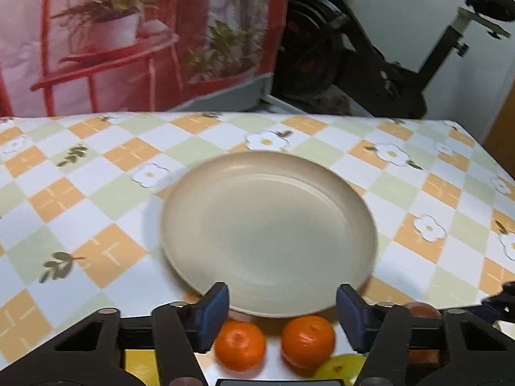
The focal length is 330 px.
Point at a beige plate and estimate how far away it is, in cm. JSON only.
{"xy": [266, 224], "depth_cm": 30.7}
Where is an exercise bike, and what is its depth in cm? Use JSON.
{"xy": [358, 42], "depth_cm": 110.3}
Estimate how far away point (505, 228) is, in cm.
36.5
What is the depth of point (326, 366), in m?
0.193
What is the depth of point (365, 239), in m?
0.293
